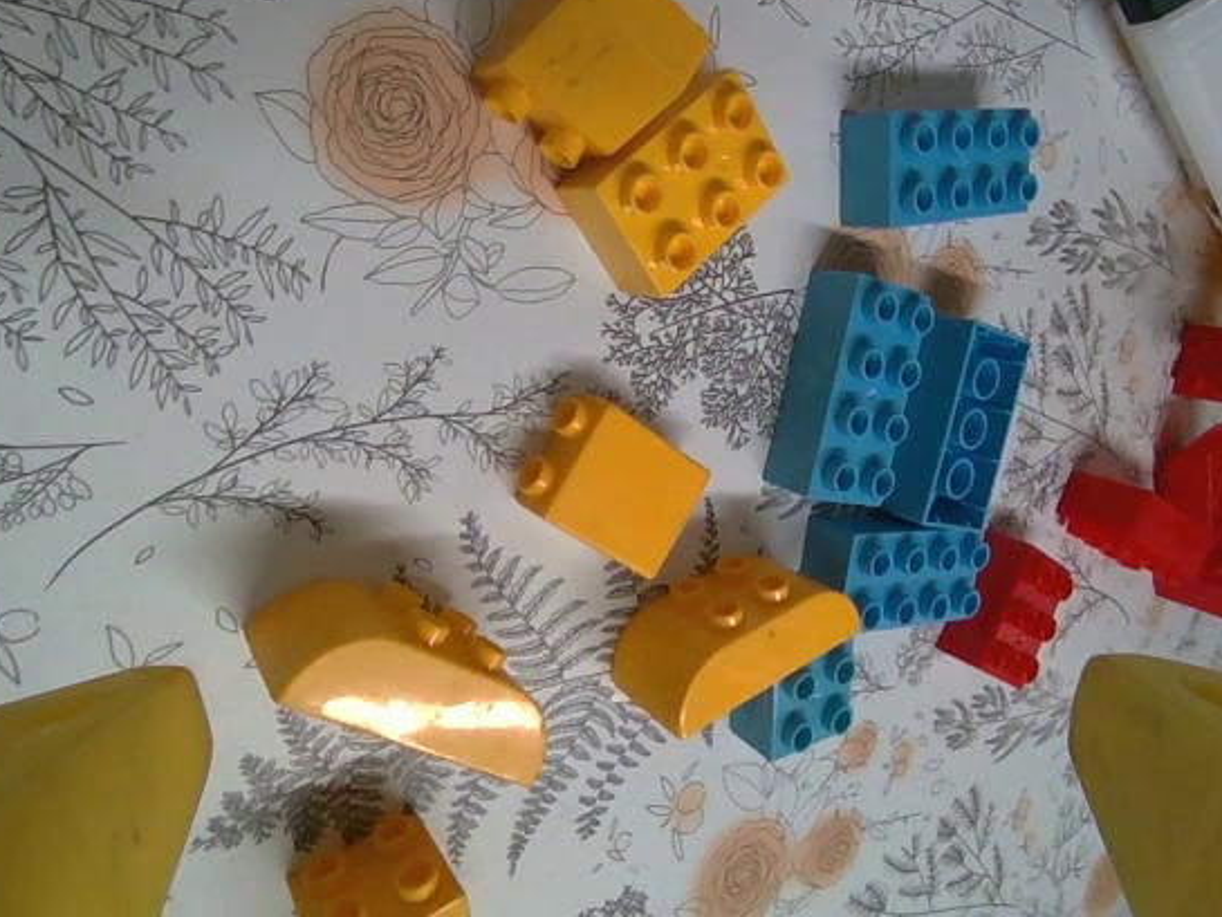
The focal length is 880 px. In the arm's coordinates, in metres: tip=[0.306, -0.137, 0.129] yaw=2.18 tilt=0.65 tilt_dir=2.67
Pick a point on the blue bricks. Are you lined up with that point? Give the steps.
Blue bricks: at (850, 388)
Where the gripper would land if lowered vertically: (338, 473)
Offset right in the picture ≈ 0.136 m
Offset up in the picture ≈ 0.006 m
Picture right, in the arm's axes = (cos(yaw), sin(yaw)) = (cos(2.18), sin(2.18)) = (-0.572, 0.820)
Picture up, in the arm's axes = (-sin(yaw), cos(yaw)) = (-0.820, -0.572)
Move = offset right · picture right + offset up · picture up = 0.136 · (-0.572, 0.820) + 0.006 · (-0.820, -0.572) = (-0.083, 0.108) m
Target = tip + move = (0.306, -0.137) + (-0.083, 0.108) = (0.223, -0.029) m
Distance to move = √((-0.083)² + 0.108²) = 0.136 m
Lined up (within 0.02 m)? 0.136 ≥ 0.02, so no
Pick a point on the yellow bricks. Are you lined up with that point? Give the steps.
Yellow bricks: at (671, 178)
Where the gripper would land if lowered vertically: (338, 473)
Offset right in the picture ≈ 0.074 m
Offset up in the picture ≈ 0.062 m
Picture right, in the arm's axes = (cos(yaw), sin(yaw)) = (cos(2.18), sin(2.18)) = (-0.572, 0.820)
Picture up, in the arm's axes = (-sin(yaw), cos(yaw)) = (-0.820, -0.572)
Move = offset right · picture right + offset up · picture up = 0.074 · (-0.572, 0.820) + 0.062 · (-0.820, -0.572) = (-0.093, 0.025) m
Target = tip + move = (0.306, -0.137) + (-0.093, 0.025) = (0.213, -0.112) m
Distance to move = √((-0.093)² + 0.025²) = 0.096 m
Lined up (within 0.02 m)? 0.096 ≥ 0.02, so no
